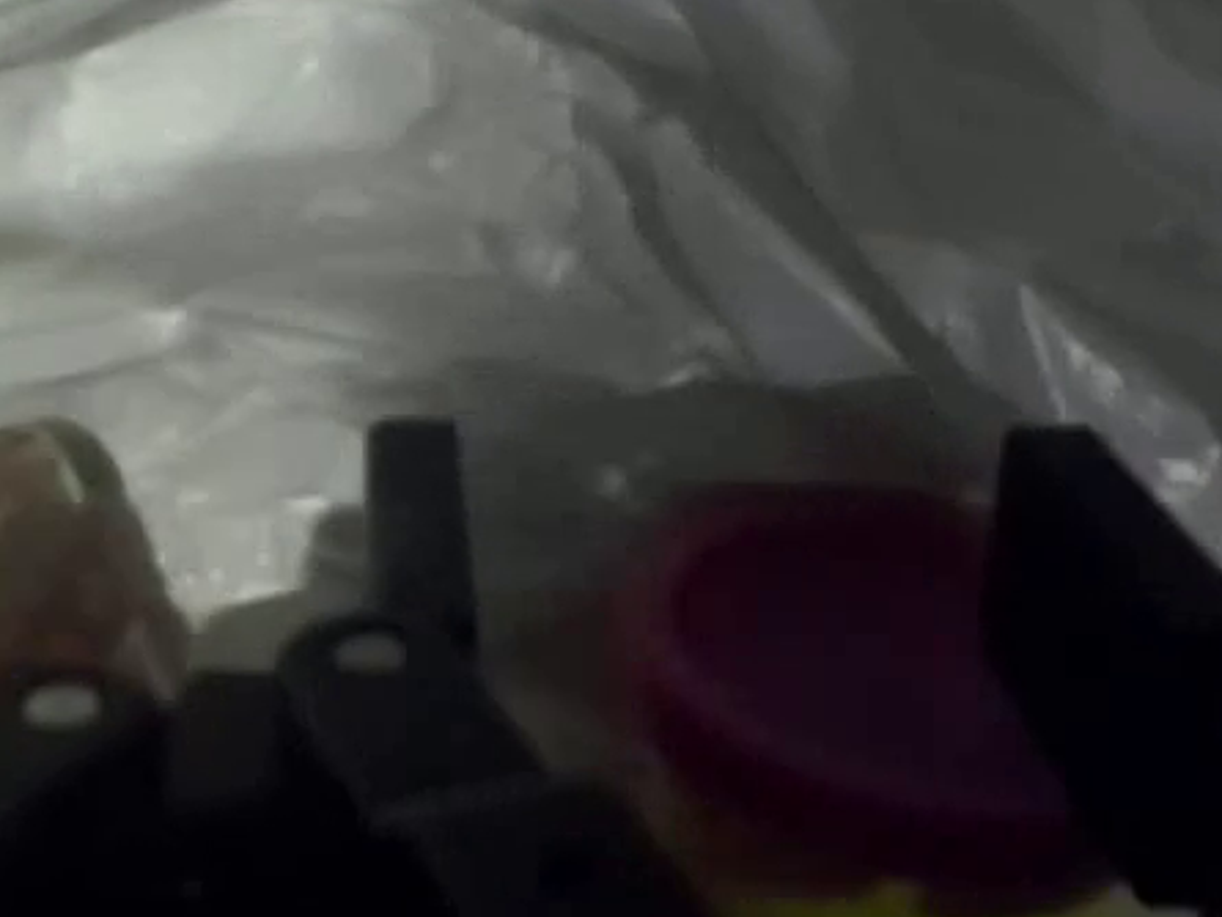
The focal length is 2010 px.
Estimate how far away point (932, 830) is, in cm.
15.3
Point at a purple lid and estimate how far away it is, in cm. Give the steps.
Location: (833, 723)
Opposite edges: (672, 779), (986, 662)
Size in pixels = √((986 - 672)² + (779 - 662)²) = 335 px
Physical size ≈ 2.7 cm
Depth = focal length · physical size / size in pixels = 2010 · 2.7 / 335 = 16.2 cm
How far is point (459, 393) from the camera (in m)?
0.196
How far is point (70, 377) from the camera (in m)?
0.196
